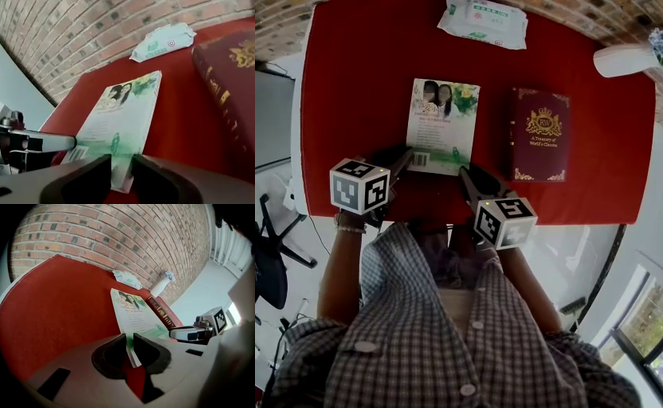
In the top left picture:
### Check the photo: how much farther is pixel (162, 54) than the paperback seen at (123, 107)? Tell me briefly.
Estimated 116 mm.

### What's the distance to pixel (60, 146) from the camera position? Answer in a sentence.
I'd estimate 169 mm.

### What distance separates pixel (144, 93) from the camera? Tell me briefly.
Roughly 207 mm.

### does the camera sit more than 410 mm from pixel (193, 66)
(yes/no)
no

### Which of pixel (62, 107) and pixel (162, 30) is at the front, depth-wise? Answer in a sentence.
Pixel (162, 30) is closer to the camera.

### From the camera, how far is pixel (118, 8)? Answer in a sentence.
It's about 372 mm away.

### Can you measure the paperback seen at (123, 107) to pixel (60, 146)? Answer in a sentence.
I get 123 mm.

